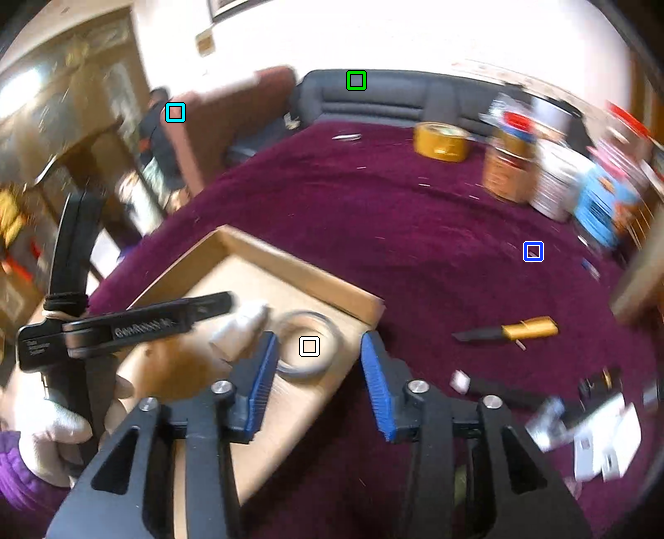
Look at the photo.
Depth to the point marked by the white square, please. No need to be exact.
203 mm

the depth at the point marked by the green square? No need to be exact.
1116 mm

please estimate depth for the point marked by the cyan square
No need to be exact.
897 mm

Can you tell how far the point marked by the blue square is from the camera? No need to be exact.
237 mm

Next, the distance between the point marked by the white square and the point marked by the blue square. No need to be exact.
292 mm

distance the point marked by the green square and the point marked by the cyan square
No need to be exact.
959 mm

